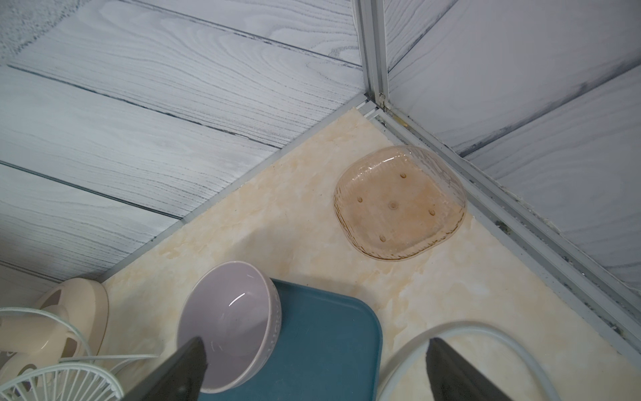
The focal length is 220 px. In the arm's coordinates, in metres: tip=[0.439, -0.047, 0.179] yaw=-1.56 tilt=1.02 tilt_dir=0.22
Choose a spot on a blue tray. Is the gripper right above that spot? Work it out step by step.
Blue tray: pixel (324, 361)
Spot straight below the gripper: (370, 344)
Gap right in the picture ≈ -0.048 m
Gap up in the picture ≈ -0.014 m
Picture right, in the arm's axes = (cos(yaw), sin(yaw)) = (cos(-1.56), sin(-1.56)) = (0.011, -1.000)
Picture up, in the arm's axes = (-sin(yaw), cos(yaw)) = (1.000, 0.011)
Move = gap right · picture right + gap up · picture up = -0.048 · (0.011, -1.000) + (-0.014) · (1.000, 0.011) = (-0.015, 0.048) m
Target = tip + move = (0.439, -0.047) + (-0.015, 0.048) = (0.424, 0.001) m
Distance to move = √((-0.015)² + 0.048²) = 0.050 m
Lined up (within 0.02 m)? 0.050 ≥ 0.02, so no
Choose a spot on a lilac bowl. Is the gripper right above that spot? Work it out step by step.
Lilac bowl: pixel (230, 313)
Spot straight below the gripper: (370, 344)
Gap right in the picture ≈ -0.160 m
Gap up in the picture ≈ 0.029 m
Picture right, in the arm's axes = (cos(yaw), sin(yaw)) = (cos(-1.56), sin(-1.56)) = (0.011, -1.000)
Picture up, in the arm's axes = (-sin(yaw), cos(yaw)) = (1.000, 0.011)
Move = gap right · picture right + gap up · picture up = -0.160 · (0.011, -1.000) + 0.029 · (1.000, 0.011) = (0.027, 0.160) m
Target = tip + move = (0.439, -0.047) + (0.027, 0.160) = (0.466, 0.113) m
Distance to move = √(0.027² + 0.160²) = 0.162 m
Lined up (within 0.02 m)? 0.162 ≥ 0.02, so no
